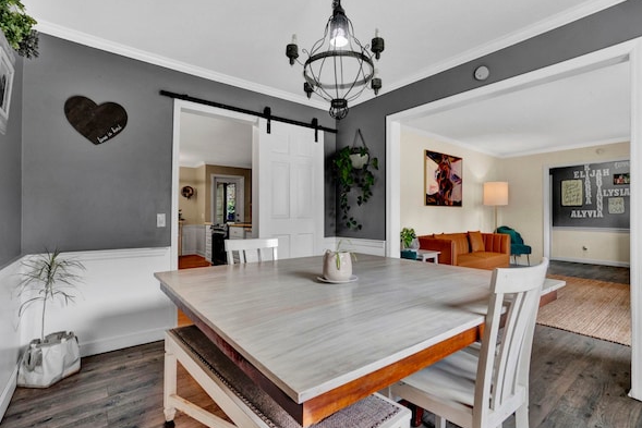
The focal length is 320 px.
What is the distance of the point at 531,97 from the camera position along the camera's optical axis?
3.67m

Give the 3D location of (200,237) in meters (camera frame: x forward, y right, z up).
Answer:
(8.17, -3.05, -0.60)

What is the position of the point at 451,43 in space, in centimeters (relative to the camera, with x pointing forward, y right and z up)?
(251, 105, 137)

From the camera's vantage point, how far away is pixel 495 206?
7.22 meters

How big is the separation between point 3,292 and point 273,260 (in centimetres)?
149

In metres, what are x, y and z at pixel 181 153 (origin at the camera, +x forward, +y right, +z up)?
(6.79, -2.92, 1.29)

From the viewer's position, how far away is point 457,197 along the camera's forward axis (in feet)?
19.8

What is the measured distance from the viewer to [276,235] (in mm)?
3596

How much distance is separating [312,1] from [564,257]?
24.1 feet

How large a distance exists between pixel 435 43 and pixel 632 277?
211cm

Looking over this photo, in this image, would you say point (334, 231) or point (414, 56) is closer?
point (414, 56)

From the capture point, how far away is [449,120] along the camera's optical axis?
15.2 feet

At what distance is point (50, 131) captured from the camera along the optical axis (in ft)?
7.94

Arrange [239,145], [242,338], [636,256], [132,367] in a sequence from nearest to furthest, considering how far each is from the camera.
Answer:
[242,338]
[636,256]
[132,367]
[239,145]

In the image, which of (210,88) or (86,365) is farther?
(210,88)

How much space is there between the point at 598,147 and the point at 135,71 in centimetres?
760

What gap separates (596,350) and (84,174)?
14.1ft

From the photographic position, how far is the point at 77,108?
2505 millimetres

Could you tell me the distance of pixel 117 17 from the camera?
2.27 meters

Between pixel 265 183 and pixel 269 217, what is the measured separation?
1.23 feet

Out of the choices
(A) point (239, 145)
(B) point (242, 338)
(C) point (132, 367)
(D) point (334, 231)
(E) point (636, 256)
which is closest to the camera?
(B) point (242, 338)

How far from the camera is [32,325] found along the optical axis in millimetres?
2356
